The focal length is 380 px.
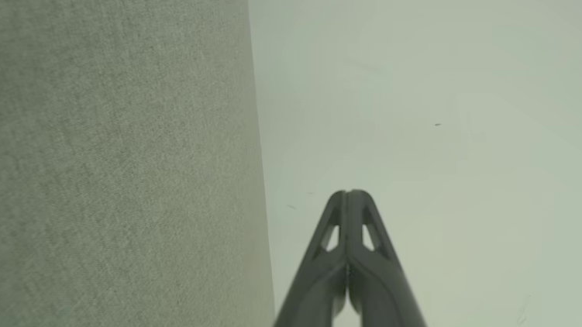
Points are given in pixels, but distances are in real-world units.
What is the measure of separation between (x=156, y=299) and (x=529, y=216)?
577mm

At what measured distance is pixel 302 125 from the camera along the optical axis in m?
0.601

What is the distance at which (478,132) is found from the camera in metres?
0.537

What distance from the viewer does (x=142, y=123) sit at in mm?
186

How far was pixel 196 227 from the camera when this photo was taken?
0.258 meters

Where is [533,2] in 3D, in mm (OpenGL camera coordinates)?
(305, 205, -439)

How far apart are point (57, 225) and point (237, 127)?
0.583ft

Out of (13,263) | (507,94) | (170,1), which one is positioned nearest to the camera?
(13,263)

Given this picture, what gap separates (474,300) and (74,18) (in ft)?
2.455

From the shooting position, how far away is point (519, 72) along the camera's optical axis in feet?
1.581

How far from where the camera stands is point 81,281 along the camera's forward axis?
0.160 metres

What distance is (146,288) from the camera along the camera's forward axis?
0.205m

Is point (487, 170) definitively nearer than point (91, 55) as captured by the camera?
No

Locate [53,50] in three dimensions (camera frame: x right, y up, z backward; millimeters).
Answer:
(-79, 38, -135)

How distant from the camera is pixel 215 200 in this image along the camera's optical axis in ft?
0.927

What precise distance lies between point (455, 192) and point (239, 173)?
1.330 feet

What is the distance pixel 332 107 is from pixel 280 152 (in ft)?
0.393

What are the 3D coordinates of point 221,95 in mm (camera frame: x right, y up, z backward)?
(-48, 48, -273)

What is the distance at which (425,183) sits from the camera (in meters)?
0.599

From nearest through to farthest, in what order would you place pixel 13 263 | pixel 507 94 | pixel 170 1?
1. pixel 13 263
2. pixel 170 1
3. pixel 507 94

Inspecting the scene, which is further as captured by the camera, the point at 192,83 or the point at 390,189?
the point at 390,189

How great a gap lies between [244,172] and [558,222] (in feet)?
1.726

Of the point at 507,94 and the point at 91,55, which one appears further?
the point at 507,94
